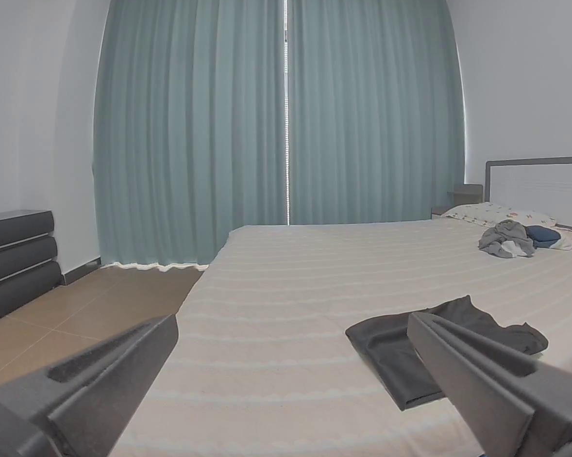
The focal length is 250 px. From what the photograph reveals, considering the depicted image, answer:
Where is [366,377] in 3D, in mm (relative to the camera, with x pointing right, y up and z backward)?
(124, -237, -361)

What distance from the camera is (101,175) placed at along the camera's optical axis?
1.826 metres

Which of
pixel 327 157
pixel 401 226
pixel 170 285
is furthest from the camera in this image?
pixel 327 157

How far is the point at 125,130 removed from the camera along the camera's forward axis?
1.770 metres

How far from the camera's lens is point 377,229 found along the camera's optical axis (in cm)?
150.4

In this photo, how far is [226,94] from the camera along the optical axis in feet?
5.761

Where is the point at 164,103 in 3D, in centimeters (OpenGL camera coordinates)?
(-98.4, 98.0, -174.8)

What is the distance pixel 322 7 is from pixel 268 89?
0.909 metres

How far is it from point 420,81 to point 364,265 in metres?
1.904

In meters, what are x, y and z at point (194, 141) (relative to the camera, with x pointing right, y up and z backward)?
(-0.709, 0.659, -1.814)

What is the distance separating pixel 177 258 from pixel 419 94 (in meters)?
2.493

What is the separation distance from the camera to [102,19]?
1.462 meters

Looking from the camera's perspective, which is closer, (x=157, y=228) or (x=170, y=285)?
(x=170, y=285)

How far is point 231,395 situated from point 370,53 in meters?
2.338

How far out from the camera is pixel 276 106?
178.9 centimetres

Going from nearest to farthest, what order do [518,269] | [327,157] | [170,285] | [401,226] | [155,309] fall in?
[518,269], [155,309], [401,226], [170,285], [327,157]

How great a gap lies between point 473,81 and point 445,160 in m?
0.780

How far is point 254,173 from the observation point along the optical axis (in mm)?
1892

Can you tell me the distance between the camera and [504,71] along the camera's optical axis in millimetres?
1299

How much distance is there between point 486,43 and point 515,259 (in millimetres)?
1909

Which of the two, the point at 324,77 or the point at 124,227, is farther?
the point at 124,227

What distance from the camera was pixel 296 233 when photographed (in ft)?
4.859

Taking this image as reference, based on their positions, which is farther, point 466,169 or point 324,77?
point 466,169
